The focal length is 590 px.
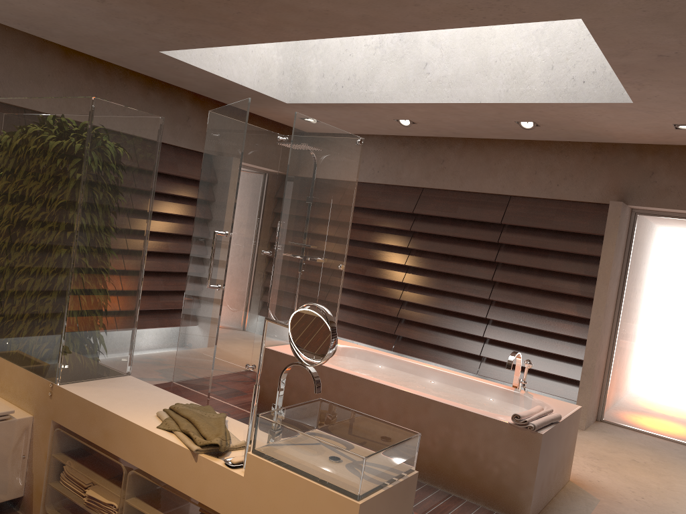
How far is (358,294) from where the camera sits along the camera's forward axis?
680 cm

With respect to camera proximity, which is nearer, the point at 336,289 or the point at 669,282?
the point at 336,289

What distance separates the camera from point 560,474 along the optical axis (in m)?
3.66

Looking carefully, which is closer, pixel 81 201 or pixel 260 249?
pixel 81 201

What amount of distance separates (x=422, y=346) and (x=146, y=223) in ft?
13.6

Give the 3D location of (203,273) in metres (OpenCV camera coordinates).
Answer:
(-1.03, 0.12, 4.40)

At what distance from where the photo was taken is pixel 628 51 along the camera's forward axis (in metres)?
2.95

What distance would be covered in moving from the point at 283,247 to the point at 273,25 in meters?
1.58

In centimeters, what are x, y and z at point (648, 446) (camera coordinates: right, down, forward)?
(255, 158, 496)

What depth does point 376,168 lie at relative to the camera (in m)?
6.75

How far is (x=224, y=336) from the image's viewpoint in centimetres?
521

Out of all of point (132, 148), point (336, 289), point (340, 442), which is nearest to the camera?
point (340, 442)

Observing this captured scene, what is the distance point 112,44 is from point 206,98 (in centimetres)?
179

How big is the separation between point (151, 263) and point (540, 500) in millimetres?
4025

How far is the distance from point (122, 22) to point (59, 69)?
4.64 ft

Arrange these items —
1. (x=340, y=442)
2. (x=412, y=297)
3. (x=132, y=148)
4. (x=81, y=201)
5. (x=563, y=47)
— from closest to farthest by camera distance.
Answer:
(x=340, y=442), (x=81, y=201), (x=132, y=148), (x=563, y=47), (x=412, y=297)

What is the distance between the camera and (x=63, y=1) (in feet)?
11.3

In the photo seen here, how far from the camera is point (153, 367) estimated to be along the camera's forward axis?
17.0ft

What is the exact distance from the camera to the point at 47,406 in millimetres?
2505

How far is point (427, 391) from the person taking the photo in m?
4.05

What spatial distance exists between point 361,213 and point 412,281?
103cm

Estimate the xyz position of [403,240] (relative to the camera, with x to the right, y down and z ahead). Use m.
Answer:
(0.66, -0.18, 6.46)

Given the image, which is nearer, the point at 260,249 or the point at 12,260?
the point at 12,260
